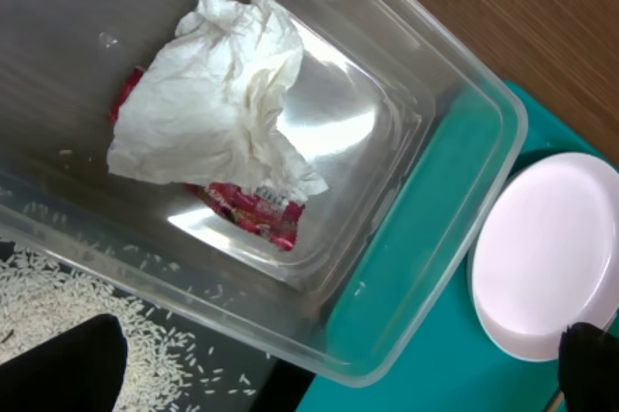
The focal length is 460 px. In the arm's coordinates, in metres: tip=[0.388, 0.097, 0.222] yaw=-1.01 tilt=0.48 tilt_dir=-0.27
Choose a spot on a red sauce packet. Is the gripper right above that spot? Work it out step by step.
Red sauce packet: pixel (261, 212)
Going straight down, the gripper lands at: (232, 195)
Offset right in the image: about 0.017 m
Offset up in the image: about -0.012 m
Image right, in the arm's axes = (cos(yaw), sin(yaw)) = (cos(-1.01), sin(-1.01)) = (0.532, -0.847)
Image up, in the arm's axes = (-sin(yaw), cos(yaw)) = (0.847, 0.532)
Move = offset right * image right + offset up * image up = 0.017 * (0.532, -0.847) + (-0.012) * (0.847, 0.532) = (-0.001, -0.021) m
Target = tip + move = (0.388, 0.097) + (-0.001, -0.021) = (0.387, 0.076) m
Distance to move = sqrt((-0.001)^2 + (-0.021)^2) = 0.021 m
Lined up (within 0.02 m)? 0.021 >= 0.02, so no
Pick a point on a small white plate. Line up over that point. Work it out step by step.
Small white plate: pixel (553, 255)
Going straight down, the gripper lands at: (232, 195)
Offset right in the image: about 0.291 m
Offset up in the image: about -0.080 m
Image right, in the arm's axes = (cos(yaw), sin(yaw)) = (cos(-1.01), sin(-1.01)) = (0.532, -0.847)
Image up, in the arm's axes = (-sin(yaw), cos(yaw)) = (0.847, 0.532)
Move = offset right * image right + offset up * image up = 0.291 * (0.532, -0.847) + (-0.080) * (0.847, 0.532) = (0.087, -0.289) m
Target = tip + move = (0.388, 0.097) + (0.087, -0.289) = (0.475, -0.192) m
Distance to move = sqrt(0.087^2 + (-0.289)^2) = 0.302 m
Lined up to begin with (within 0.02 m)? 0.302 >= 0.02, so no
